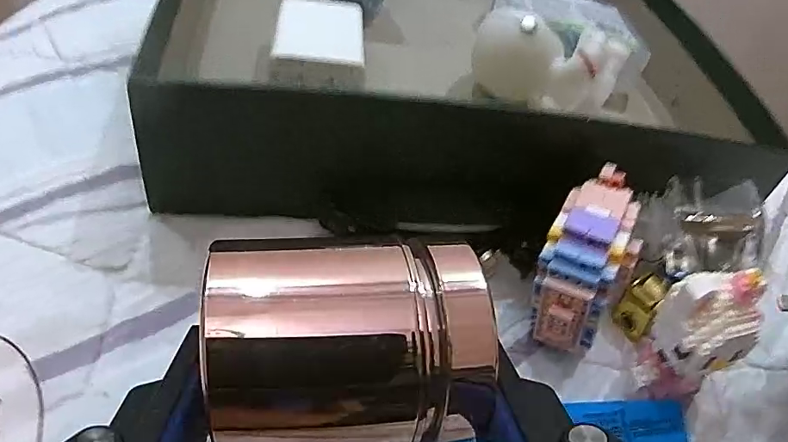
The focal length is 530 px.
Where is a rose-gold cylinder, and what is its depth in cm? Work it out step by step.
Pixel: (331, 346)
Edges: (200, 349), (496, 344)
Apparent size = sqrt((496 - 200)^2 + (349 - 344)^2) = 296 px
Physical size: about 5.3 cm
Depth = focal length * physical size / apparent size = 530 * 5.3 / 296 = 9.5 cm
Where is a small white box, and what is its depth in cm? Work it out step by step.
Pixel: (316, 46)
Edges: (274, 39), (364, 46)
Apparent size = sqrt((364 - 274)^2 + (46 - 39)^2) = 90 px
Physical size: about 3.8 cm
Depth = focal length * physical size / apparent size = 530 * 3.8 / 90 = 22.4 cm
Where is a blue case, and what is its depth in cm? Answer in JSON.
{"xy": [651, 427], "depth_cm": 13.5}
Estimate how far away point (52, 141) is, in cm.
18.4
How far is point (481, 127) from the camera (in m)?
0.15
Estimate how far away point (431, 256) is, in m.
0.10
